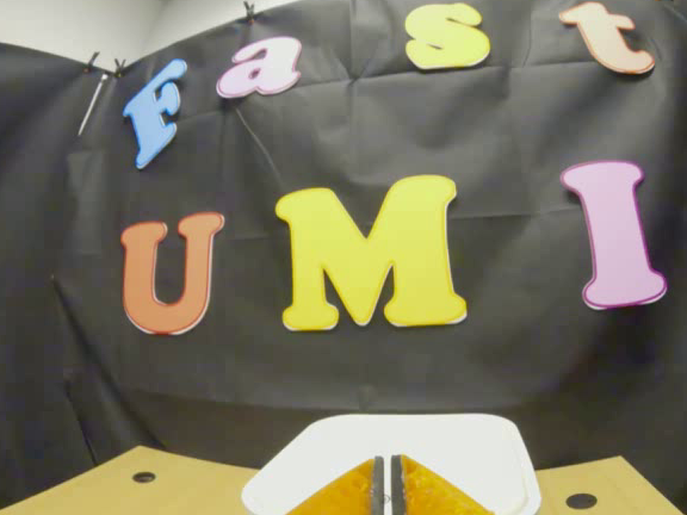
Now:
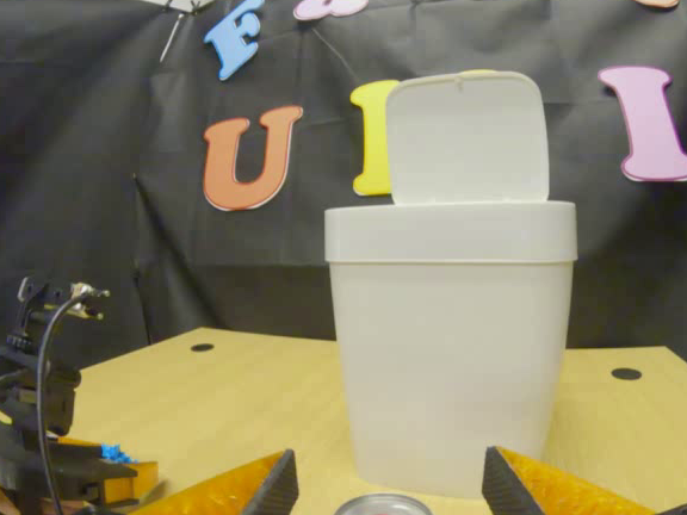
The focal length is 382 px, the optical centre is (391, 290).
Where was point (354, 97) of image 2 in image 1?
[280, 208]
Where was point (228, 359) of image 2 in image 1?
[173, 494]
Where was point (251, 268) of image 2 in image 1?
[182, 396]
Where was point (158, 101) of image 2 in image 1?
[74, 188]
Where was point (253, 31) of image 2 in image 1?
[173, 107]
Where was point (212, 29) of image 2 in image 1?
[132, 100]
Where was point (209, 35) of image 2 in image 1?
[128, 107]
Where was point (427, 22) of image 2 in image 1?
[366, 105]
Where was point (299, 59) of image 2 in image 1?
[221, 148]
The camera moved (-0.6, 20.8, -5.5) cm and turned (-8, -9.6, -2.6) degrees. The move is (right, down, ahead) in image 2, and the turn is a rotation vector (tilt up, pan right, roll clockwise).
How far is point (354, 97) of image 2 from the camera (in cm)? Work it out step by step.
Match in image 1: (280, 208)
Lens distortion: too large to triangulate
Depth by eye ≈ 78.8 cm
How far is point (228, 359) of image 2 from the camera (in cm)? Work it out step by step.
Match in image 1: (173, 494)
Lens distortion: too large to triangulate
Depth by eye ≈ 73.6 cm
